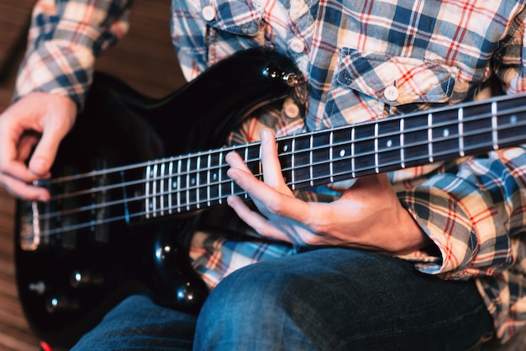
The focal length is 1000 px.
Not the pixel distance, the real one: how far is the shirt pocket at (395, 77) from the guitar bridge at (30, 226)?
That's roughly 20.5 inches.
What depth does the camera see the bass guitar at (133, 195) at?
Roughly 46.6 inches from the viewpoint.
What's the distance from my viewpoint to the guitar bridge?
Depth: 50.4 inches.
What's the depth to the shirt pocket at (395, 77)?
About 41.7 inches.
